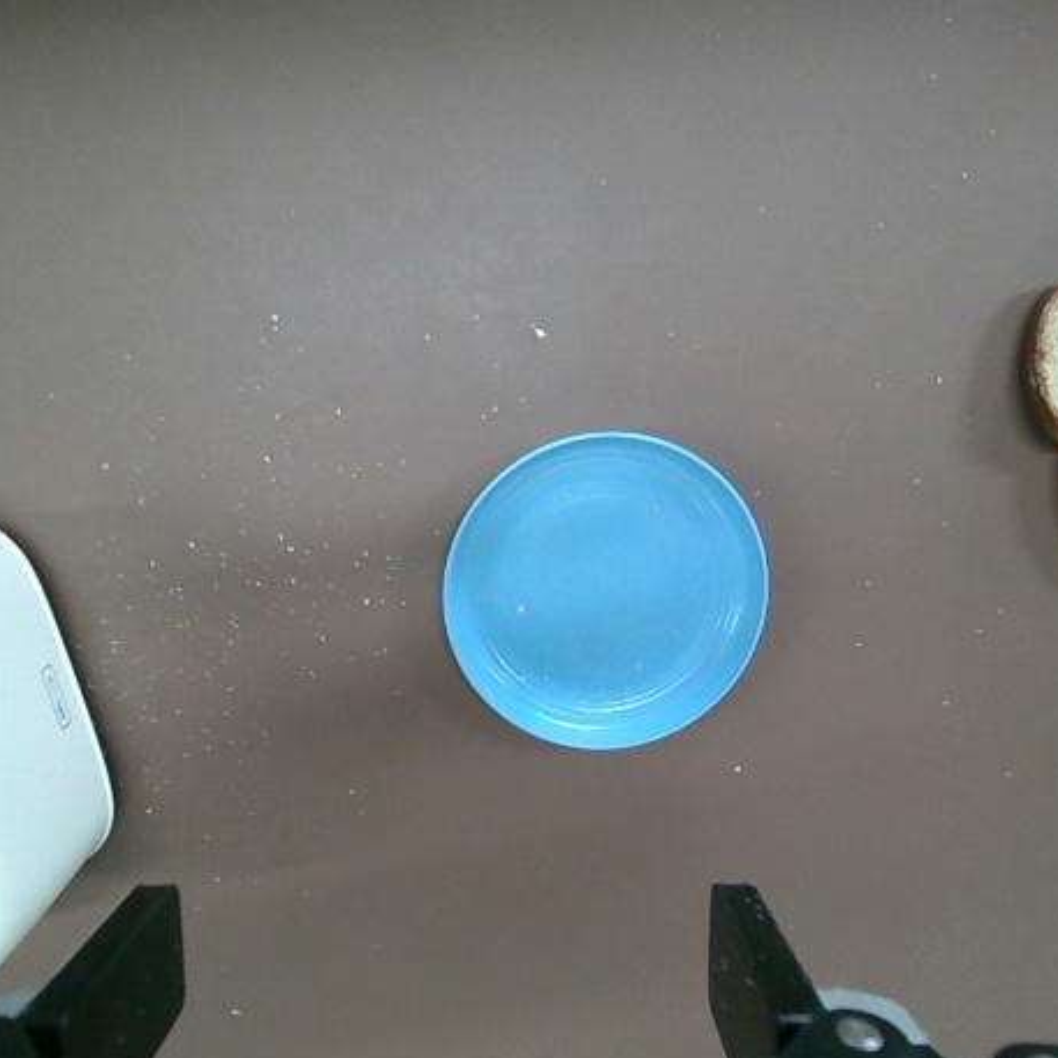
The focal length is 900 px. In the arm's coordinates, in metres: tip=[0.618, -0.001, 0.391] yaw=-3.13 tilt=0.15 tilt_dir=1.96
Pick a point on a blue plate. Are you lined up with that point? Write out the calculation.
Blue plate: pixel (605, 589)
Spot straight below the gripper: (452, 522)
Gap right in the image ≈ 0.094 m
Gap up in the image ≈ -0.043 m
Image right, in the arm's axes = (cos(yaw), sin(yaw)) = (cos(-3.13), sin(-3.13)) = (-1.000, -0.012)
Image up, in the arm's axes = (-sin(yaw), cos(yaw)) = (0.012, -1.000)
Move = gap right * image right + gap up * image up = 0.094 * (-1.000, -0.012) + (-0.043) * (0.012, -1.000) = (-0.095, 0.042) m
New position = tip + move = (0.618, -0.001) + (-0.095, 0.042) = (0.523, 0.041) m
Distance to move = sqrt((-0.095)^2 + 0.042^2) = 0.104 m
Lined up (within 0.02 m)? 0.104 >= 0.02, so no
